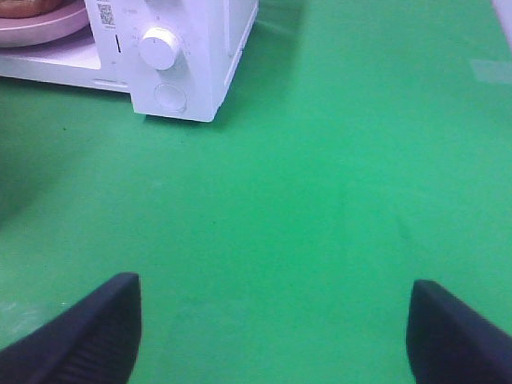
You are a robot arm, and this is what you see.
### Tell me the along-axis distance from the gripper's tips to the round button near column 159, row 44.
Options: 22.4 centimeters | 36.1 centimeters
36.1 centimeters

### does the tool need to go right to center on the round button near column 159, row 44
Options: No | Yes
No

